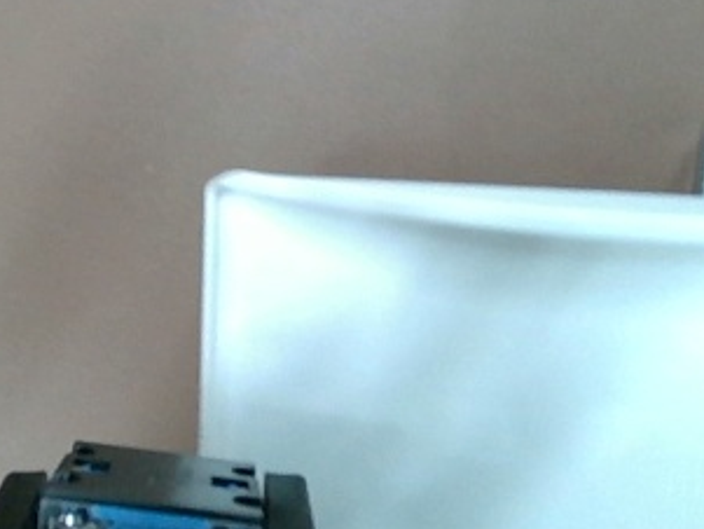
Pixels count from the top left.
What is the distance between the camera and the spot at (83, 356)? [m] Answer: 0.40 m
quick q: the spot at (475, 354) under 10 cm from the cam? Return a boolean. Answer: false
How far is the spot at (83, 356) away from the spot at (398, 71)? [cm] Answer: 19 cm
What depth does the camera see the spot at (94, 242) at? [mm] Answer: 392 mm
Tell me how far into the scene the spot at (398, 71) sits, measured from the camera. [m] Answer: 0.38 m
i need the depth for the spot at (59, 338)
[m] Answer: 0.40 m
